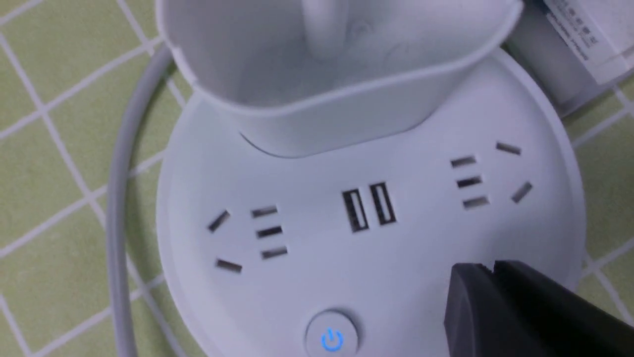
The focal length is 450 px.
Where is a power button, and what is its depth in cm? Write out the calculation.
Location: (331, 341)
Opposite edges: (306, 333), (356, 333)
Size in pixels = 356 − 306 = 50 px
Real size ≈ 1.5 cm
Depth = focal length × real size / size in pixels = 450 × 1.5 / 50 = 13.5 cm
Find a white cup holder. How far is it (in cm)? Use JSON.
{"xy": [307, 105], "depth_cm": 8.1}
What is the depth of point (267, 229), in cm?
13.3
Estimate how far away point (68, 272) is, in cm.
16.4
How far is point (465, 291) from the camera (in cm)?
10.3
